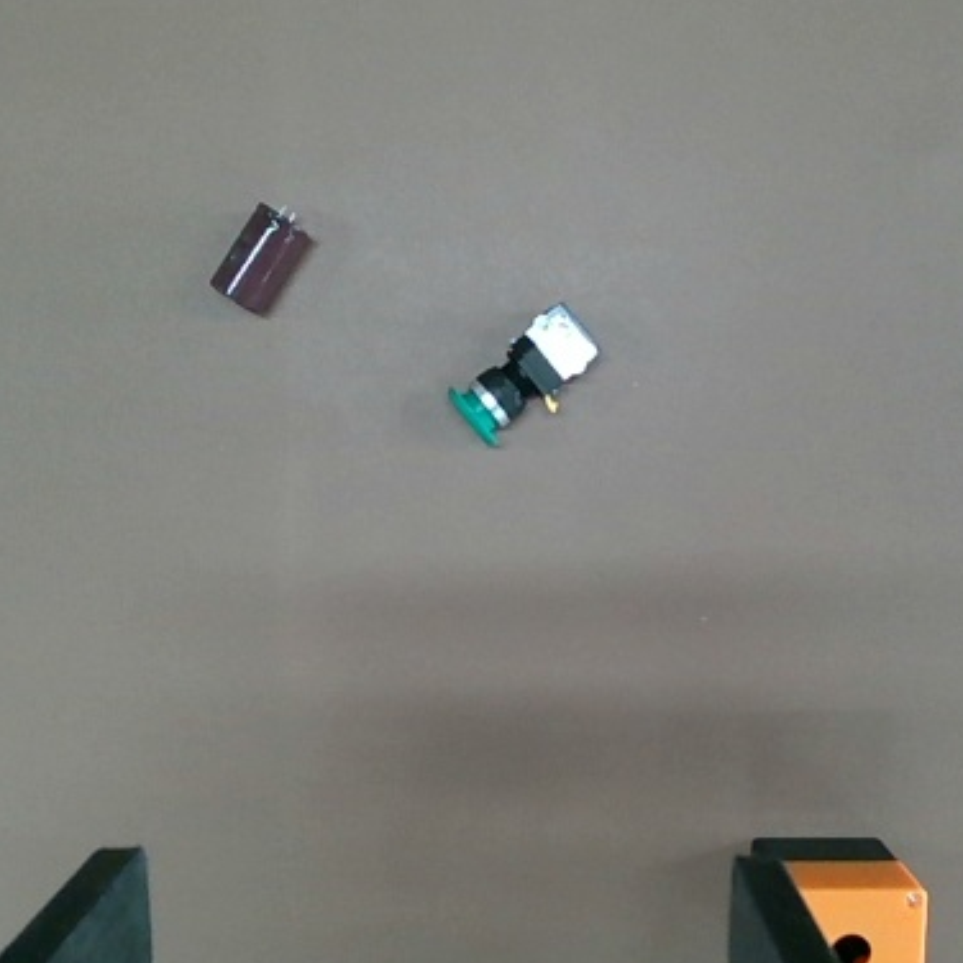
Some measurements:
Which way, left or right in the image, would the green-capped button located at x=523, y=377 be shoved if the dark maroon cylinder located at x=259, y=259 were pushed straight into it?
right
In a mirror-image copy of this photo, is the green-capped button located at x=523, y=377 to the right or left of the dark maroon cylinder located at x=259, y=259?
left
